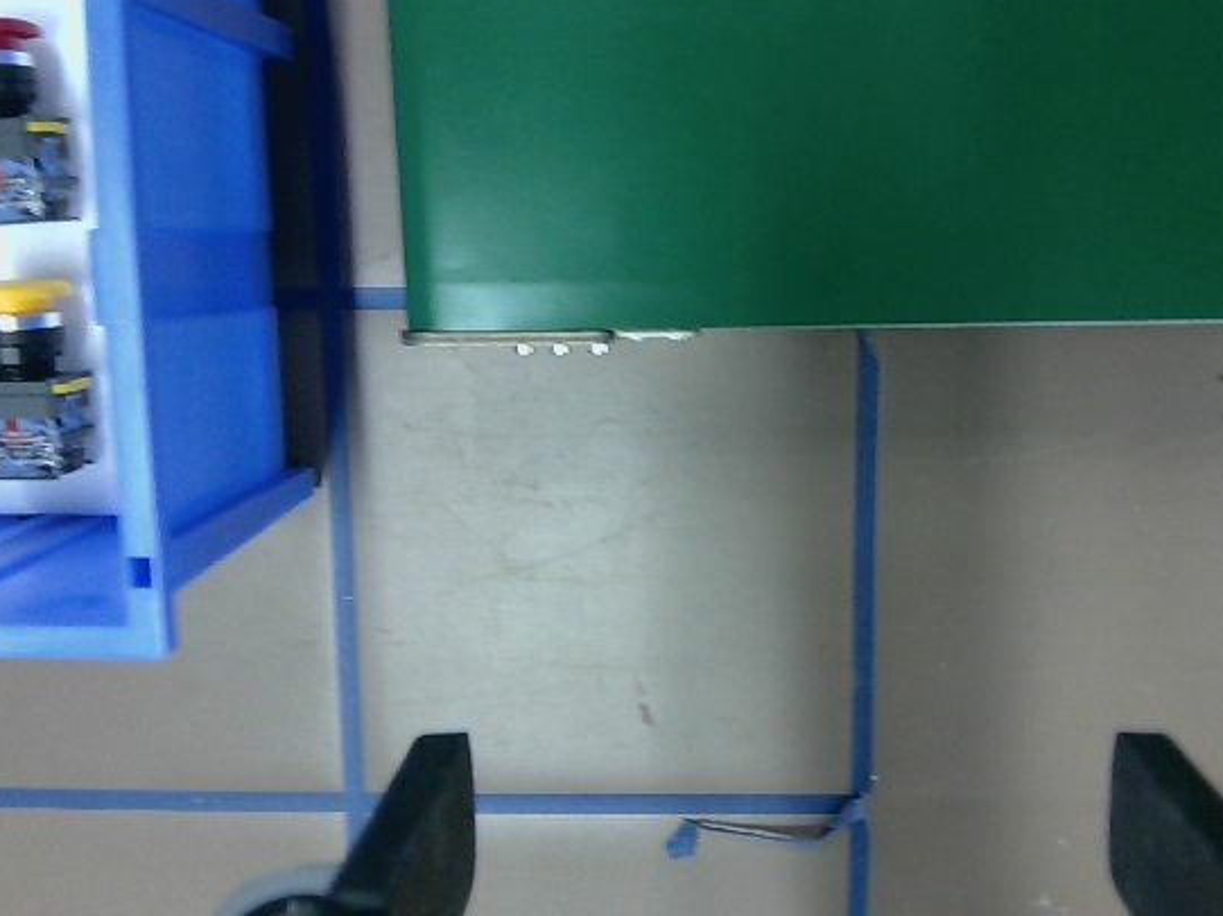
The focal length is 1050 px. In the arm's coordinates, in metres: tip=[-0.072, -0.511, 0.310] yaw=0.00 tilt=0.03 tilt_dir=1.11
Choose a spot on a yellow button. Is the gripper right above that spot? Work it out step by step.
Yellow button: pixel (14, 295)
Going straight down, the gripper lands at: (743, 446)
Error right in the picture ≈ -0.282 m
Error up in the picture ≈ 0.076 m
Picture right, in the arm's axes = (cos(yaw), sin(yaw)) = (cos(0.00), sin(0.00)) = (1.000, 0.000)
Picture up, in the arm's axes = (-sin(yaw), cos(yaw)) = (0.000, 1.000)
Move = error right × picture right + error up × picture up = -0.282 × (1.000, 0.000) + 0.076 × (0.000, 1.000) = (-0.282, 0.076) m
New position = tip + move = (-0.072, -0.511) + (-0.282, 0.076) = (-0.354, -0.435) m
Distance to move = √((-0.282)² + 0.076²) = 0.292 m
Lined up (within 0.02 m)? 0.292 ≥ 0.02, so no
